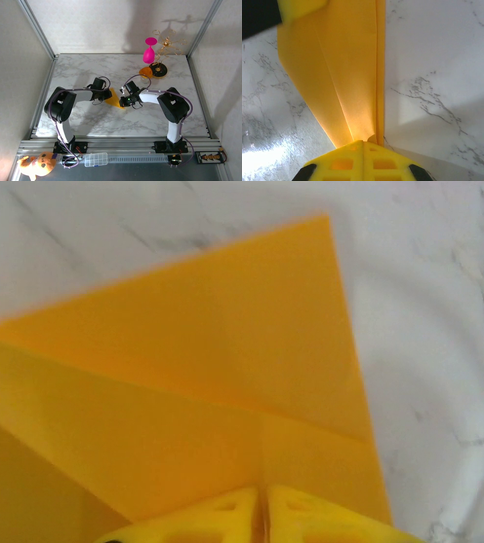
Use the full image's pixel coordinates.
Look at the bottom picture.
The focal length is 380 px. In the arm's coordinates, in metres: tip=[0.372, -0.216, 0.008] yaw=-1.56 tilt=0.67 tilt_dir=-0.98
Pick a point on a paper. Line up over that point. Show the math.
Paper: pixel (190, 348)
Spot straight below the gripper: (261, 504)
Error right in the picture ≈ -0.019 m
Error up in the picture ≈ 0.040 m
Picture right, in the arm's axes = (cos(yaw), sin(yaw)) = (cos(-1.56), sin(-1.56)) = (0.011, -1.000)
Picture up, in the arm's axes = (-sin(yaw), cos(yaw)) = (1.000, 0.011)
Move = error right * picture right + error up * picture up = -0.019 * (0.011, -1.000) + 0.040 * (1.000, 0.011) = (0.040, 0.019) m
Target = tip + move = (0.372, -0.216) + (0.040, 0.019) = (0.412, -0.197) m
Distance to move = sqrt(0.040^2 + 0.019^2) = 0.044 m
Lined up before the move (within 0.02 m)? 0.044 >= 0.02, so no
